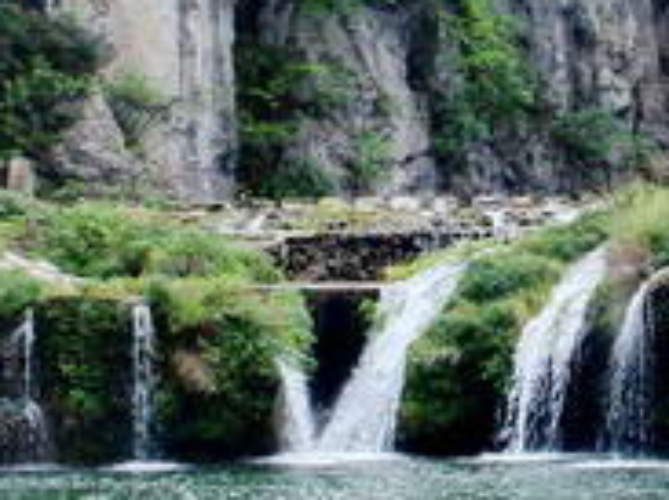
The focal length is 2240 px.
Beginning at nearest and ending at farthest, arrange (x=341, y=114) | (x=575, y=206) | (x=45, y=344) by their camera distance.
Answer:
1. (x=45, y=344)
2. (x=575, y=206)
3. (x=341, y=114)

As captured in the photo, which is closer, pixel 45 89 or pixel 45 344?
pixel 45 344

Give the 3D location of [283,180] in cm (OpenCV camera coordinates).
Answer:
(-106, -147, 4745)

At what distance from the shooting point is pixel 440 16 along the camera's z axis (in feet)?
168

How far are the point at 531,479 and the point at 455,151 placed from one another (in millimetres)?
26842

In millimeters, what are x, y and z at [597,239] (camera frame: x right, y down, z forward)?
(3916, -158, 33240)

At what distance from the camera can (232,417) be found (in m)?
30.4

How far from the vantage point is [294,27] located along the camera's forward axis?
48734 mm

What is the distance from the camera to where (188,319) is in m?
30.3

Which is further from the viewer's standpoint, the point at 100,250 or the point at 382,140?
the point at 382,140

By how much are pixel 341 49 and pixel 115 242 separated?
15775 mm

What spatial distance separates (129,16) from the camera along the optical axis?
4417 cm

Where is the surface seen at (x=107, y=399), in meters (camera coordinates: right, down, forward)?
(-2.98, 1.97, 30.22)

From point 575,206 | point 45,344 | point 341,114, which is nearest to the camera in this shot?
point 45,344

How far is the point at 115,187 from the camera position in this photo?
42.8 metres

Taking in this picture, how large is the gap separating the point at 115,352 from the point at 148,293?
997 mm

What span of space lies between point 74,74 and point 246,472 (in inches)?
670

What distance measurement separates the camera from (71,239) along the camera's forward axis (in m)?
34.4

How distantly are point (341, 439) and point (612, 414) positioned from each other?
4099 mm

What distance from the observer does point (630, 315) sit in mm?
29856

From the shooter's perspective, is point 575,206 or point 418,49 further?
point 418,49

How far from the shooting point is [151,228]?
3485 centimetres

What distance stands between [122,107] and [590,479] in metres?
20.1
